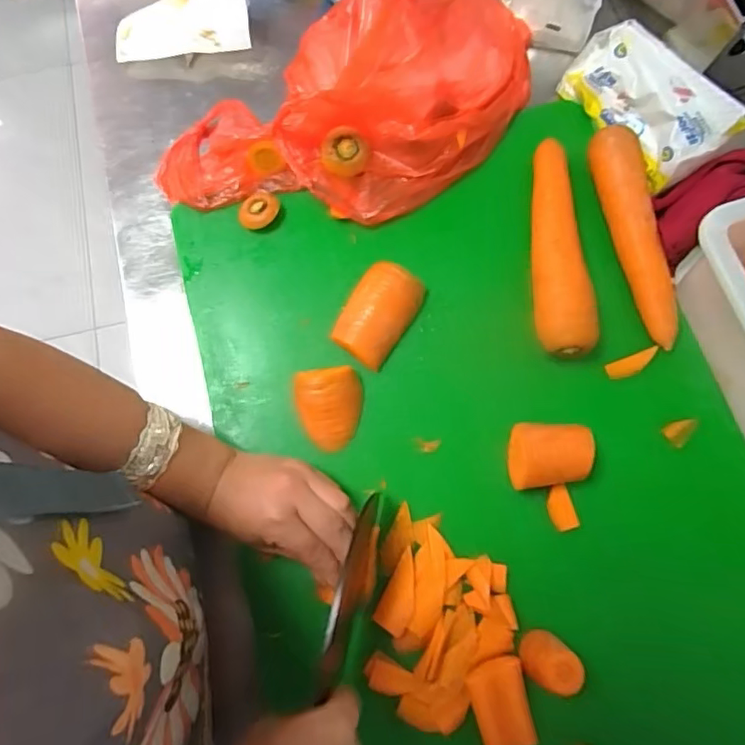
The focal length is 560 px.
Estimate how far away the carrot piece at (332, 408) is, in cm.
45.7
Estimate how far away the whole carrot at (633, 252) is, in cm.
47.2
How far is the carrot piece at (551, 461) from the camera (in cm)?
43.1
